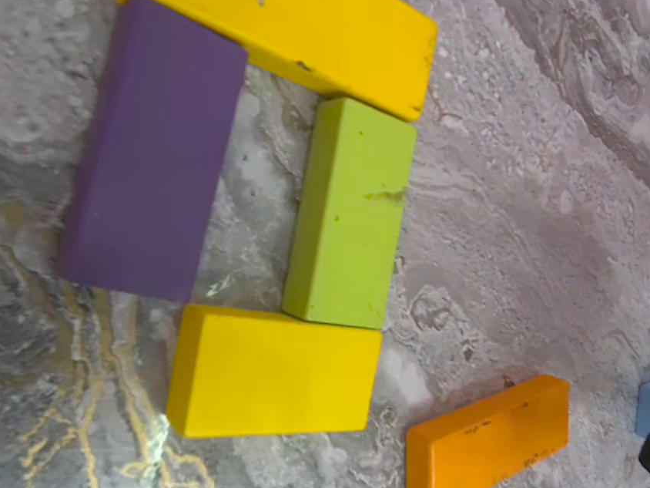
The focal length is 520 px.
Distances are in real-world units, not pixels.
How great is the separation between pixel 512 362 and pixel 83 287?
180 millimetres

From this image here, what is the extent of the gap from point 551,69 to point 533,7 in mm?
26

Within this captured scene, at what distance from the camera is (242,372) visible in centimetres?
13.5

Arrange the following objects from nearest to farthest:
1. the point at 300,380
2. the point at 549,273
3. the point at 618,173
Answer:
1. the point at 300,380
2. the point at 549,273
3. the point at 618,173

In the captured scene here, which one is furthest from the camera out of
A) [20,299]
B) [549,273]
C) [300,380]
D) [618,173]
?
[618,173]

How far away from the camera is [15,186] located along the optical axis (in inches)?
4.48

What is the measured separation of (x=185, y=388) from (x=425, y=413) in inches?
4.15

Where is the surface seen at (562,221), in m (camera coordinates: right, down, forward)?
(0.109, -0.009, 0.242)

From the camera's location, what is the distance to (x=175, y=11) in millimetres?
117

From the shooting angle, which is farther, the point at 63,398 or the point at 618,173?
the point at 618,173

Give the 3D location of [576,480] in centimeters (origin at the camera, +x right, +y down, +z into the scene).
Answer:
(13.0, 11.5, 27.1)

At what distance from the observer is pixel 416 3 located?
0.178m

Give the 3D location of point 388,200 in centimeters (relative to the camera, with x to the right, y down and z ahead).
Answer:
(1.9, -1.2, 15.8)

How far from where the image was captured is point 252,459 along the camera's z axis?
6.16 inches

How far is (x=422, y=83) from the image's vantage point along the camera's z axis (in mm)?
162

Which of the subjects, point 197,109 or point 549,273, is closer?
point 197,109

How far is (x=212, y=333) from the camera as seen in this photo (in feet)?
0.422

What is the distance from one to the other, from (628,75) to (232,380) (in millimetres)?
245

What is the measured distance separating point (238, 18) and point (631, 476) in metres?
0.327

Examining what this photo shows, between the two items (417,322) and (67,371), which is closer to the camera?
(67,371)

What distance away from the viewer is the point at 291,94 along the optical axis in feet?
0.502

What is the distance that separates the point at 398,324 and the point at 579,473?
0.532 ft

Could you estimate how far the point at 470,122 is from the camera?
199mm
